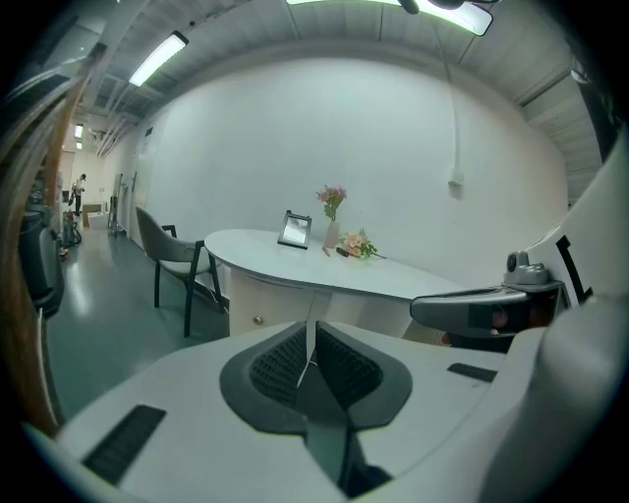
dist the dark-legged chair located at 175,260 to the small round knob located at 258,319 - 68 cm
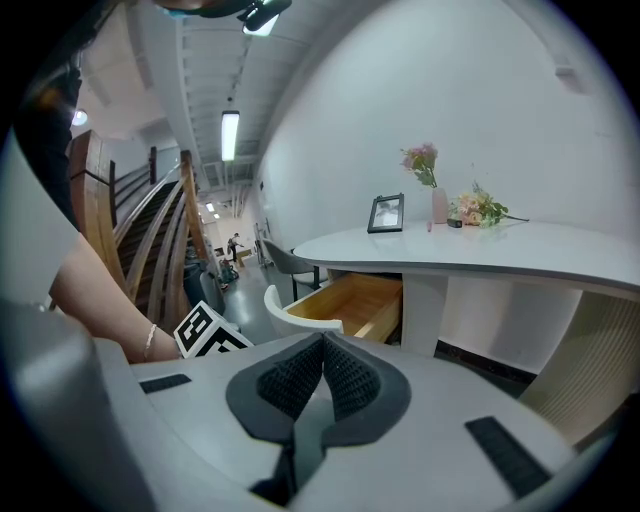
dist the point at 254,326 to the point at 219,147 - 314 cm
